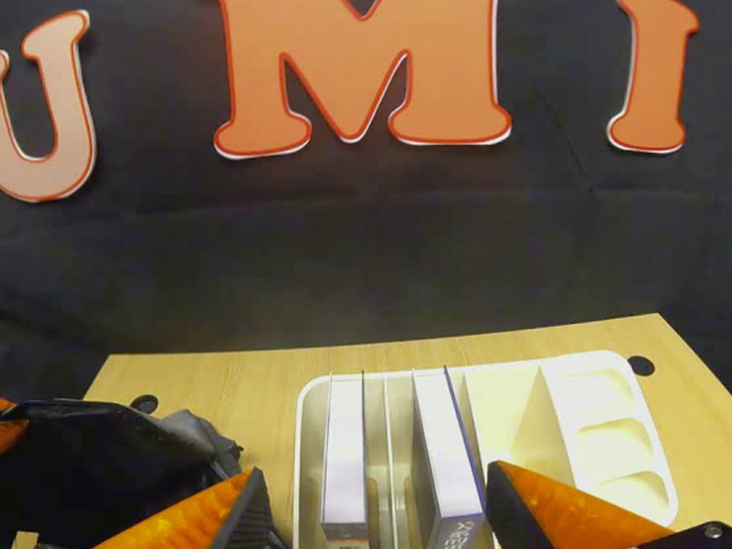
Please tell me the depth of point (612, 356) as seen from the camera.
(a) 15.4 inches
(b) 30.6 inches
(a) 15.4 inches
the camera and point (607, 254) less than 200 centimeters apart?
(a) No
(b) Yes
(b) Yes
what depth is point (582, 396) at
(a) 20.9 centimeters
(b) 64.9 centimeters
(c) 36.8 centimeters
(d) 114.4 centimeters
(c) 36.8 centimeters
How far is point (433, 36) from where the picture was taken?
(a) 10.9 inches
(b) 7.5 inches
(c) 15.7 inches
(c) 15.7 inches
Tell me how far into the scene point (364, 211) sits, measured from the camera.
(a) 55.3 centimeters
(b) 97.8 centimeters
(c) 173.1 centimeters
(a) 55.3 centimeters
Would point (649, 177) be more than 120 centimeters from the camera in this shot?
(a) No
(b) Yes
(a) No
